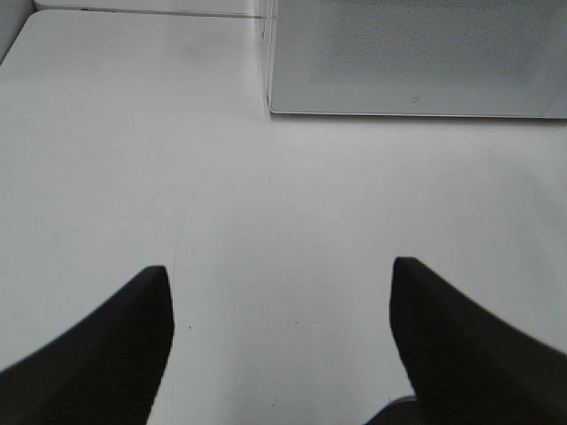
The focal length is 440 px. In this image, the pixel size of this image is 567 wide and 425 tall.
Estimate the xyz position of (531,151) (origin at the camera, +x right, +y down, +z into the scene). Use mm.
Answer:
(311, -52, 551)

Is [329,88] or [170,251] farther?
[329,88]

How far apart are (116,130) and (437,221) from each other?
0.390m

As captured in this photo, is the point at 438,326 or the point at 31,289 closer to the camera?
the point at 438,326

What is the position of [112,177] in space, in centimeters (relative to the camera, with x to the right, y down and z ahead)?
(-18.9, -1.7, 48.9)

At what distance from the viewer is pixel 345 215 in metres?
0.470

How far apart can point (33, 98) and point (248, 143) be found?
0.289 metres

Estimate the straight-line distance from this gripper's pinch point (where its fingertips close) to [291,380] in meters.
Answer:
0.264

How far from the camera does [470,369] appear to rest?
0.255 feet

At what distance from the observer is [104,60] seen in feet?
2.081

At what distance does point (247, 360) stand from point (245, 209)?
161 millimetres

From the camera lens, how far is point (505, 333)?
81mm

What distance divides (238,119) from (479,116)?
31.6 cm

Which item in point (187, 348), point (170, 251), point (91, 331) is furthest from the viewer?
point (170, 251)

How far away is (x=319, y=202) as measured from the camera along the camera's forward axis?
0.480 m

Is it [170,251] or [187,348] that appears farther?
[170,251]

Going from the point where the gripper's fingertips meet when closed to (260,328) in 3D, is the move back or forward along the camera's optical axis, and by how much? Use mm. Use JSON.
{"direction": "forward", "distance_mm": 262}

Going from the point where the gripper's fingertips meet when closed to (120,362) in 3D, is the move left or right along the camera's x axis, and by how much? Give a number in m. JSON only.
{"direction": "left", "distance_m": 0.032}

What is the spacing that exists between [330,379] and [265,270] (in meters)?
0.114

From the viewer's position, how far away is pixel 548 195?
1.652 feet

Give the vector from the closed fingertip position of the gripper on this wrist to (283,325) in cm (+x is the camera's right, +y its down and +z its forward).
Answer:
(0.1, 8.5, 26.5)

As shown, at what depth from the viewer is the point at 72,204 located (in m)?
0.461

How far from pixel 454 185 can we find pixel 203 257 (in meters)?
0.296

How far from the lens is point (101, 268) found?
1.354 ft

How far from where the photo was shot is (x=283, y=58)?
496 millimetres

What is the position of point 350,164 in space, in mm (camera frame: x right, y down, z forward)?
(82, -34, 521)

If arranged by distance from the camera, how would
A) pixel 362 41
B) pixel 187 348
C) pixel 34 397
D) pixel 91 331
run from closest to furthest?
pixel 34 397 → pixel 91 331 → pixel 187 348 → pixel 362 41
